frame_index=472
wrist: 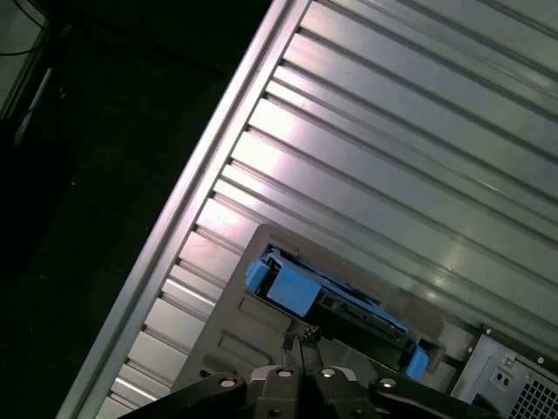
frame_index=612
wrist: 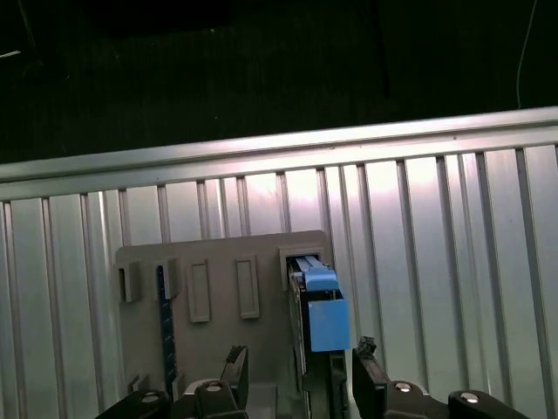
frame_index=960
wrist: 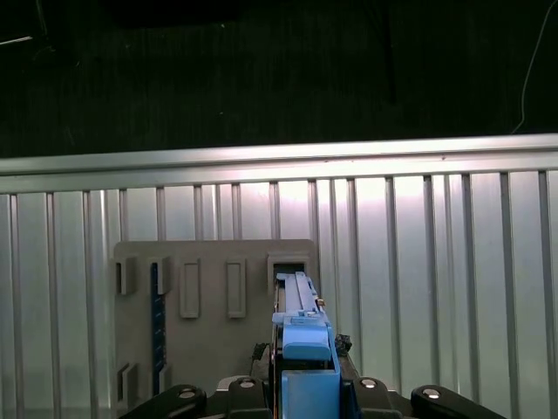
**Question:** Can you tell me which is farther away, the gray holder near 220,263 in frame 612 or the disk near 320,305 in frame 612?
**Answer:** the gray holder

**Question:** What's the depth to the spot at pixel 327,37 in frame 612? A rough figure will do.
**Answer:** around 116 cm

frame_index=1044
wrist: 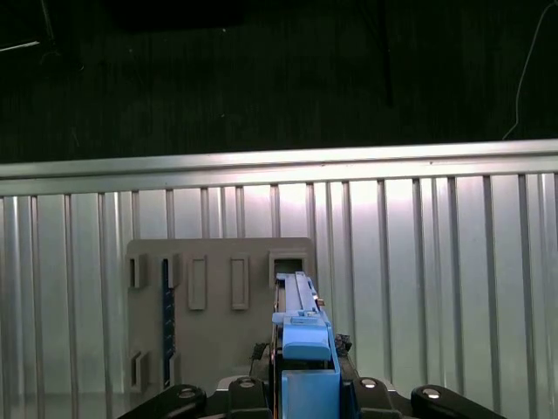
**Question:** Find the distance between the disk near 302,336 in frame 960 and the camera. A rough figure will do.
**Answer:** around 13 cm

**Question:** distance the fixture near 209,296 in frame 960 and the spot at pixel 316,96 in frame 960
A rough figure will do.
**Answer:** around 96 cm

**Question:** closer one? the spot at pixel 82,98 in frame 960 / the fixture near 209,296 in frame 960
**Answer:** the fixture near 209,296 in frame 960

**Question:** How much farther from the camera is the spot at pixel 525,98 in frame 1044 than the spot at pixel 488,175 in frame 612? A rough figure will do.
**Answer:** 84 cm

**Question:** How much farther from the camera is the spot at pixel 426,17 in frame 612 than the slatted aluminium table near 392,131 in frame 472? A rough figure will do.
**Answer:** 80 cm

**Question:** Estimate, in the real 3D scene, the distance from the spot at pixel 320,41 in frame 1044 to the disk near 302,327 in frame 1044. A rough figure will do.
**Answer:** around 124 cm

